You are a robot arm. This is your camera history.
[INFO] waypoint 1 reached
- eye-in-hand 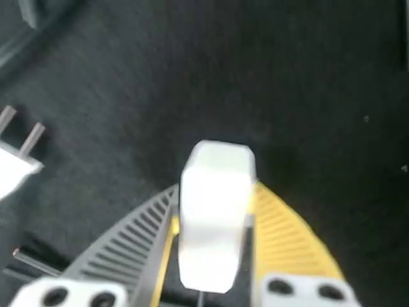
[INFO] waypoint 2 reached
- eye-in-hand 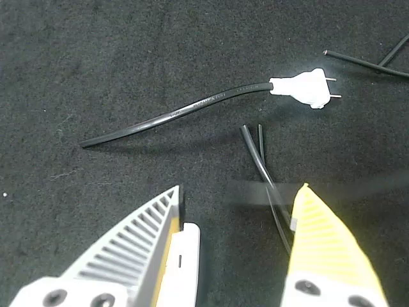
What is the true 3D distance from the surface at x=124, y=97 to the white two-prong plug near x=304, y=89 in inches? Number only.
4.5

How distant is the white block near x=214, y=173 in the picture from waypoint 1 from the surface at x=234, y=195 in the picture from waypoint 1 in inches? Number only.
0.4

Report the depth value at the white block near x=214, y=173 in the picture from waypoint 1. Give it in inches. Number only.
3.8

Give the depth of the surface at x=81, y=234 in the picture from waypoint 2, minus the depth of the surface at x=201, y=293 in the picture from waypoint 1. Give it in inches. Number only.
1.5

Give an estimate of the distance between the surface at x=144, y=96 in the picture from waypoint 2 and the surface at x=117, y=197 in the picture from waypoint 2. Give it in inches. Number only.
2.7

